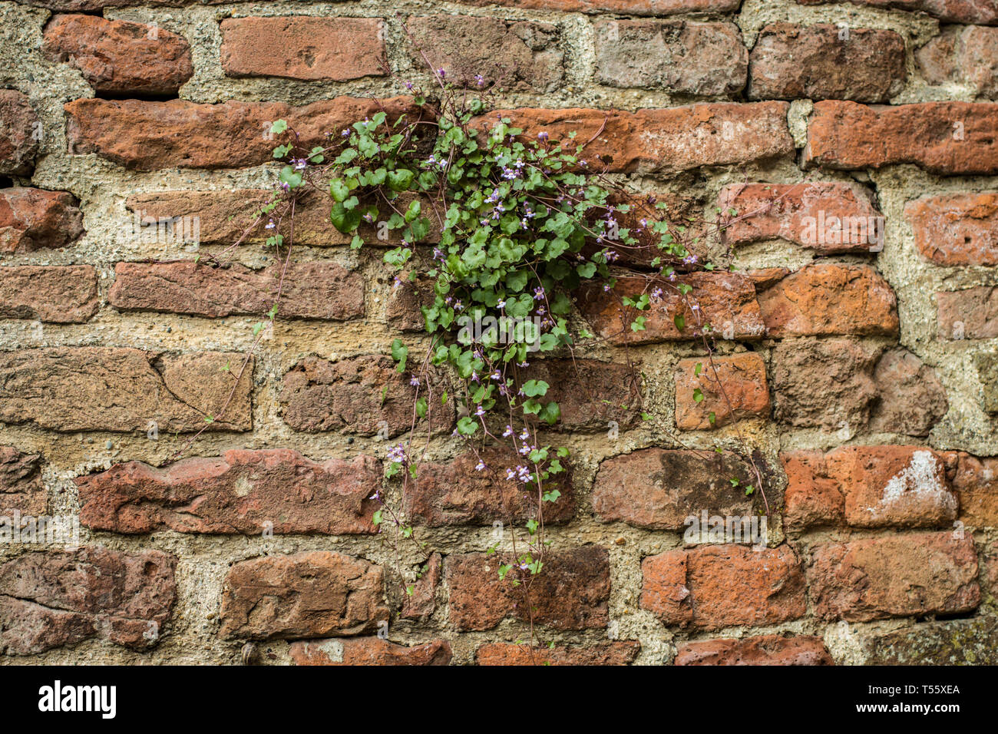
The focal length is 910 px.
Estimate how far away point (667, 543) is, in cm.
66.5
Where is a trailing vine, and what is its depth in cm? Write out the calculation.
Position in the image: (485, 278)
Edge pixels: (409, 86), (529, 605)
Size in pixels = sqrt((529 - 409)**2 + (605 - 86)**2) = 533 px
Actual size ~ 38.7 cm
Depth = focal length * actual size / size in pixels = 910 * 38.7 / 533 = 66.1 cm
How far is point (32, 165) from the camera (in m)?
0.668
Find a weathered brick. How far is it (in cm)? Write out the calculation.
Position in the image: (209, 130)
Edge pixels: (68, 136), (415, 112)
Size in pixels = sqrt((415 - 68)**2 + (136 - 112)**2) = 348 px
Actual size ~ 25.6 cm
Depth = focal length * actual size / size in pixels = 910 * 25.6 / 348 = 66.9 cm
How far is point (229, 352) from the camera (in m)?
0.660
